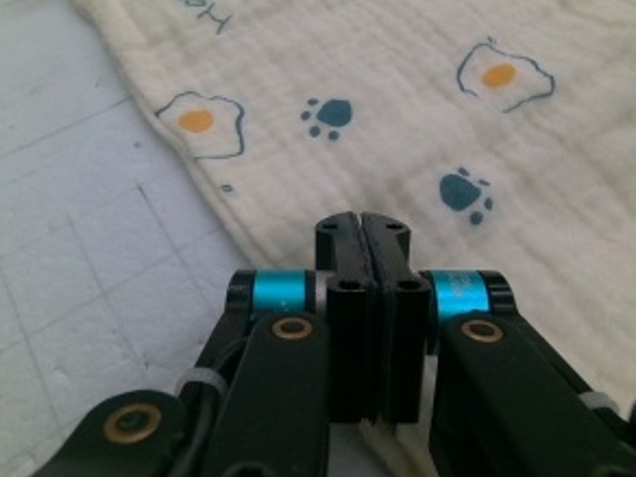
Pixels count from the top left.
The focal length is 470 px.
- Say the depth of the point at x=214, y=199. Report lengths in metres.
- 0.127 m
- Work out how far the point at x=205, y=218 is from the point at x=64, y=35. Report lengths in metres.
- 0.091 m
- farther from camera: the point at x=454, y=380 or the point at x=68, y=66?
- The point at x=68, y=66
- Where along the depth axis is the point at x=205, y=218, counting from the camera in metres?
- 0.124 m
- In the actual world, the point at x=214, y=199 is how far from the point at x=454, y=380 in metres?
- 0.081 m
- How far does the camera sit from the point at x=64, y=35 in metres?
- 0.157 m
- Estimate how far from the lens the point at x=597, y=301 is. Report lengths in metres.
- 0.114 m
